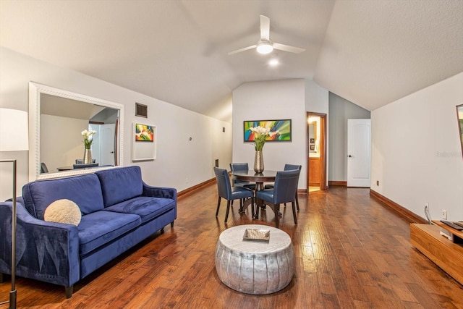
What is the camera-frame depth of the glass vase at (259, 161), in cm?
421.9
